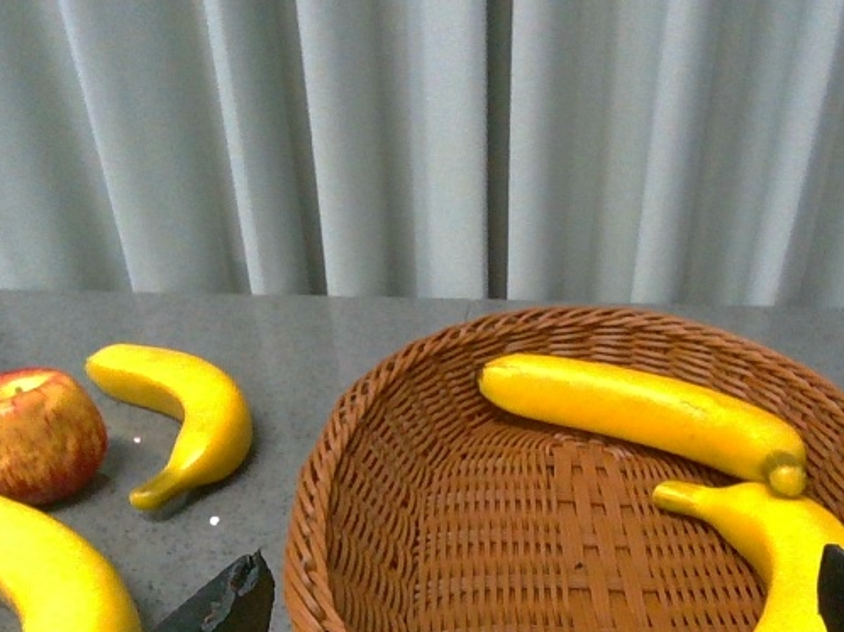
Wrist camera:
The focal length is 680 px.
Taken left-right from the claw, the long yellow banana at x=11, y=549 is located 0.202 metres to the left.
For the fingers to line up with the red apple at x=24, y=427, the hand should shift 0.232 metres to the left.
Measured sideways from the fingers, the position of the short banana at x=702, y=424 is 0.109 metres to the right.
The camera's distance to the short banana at x=702, y=424 comes out to 0.340 metres.
The along-axis distance from the fingertips to the long yellow banana at x=11, y=549 works out to 0.140 metres.
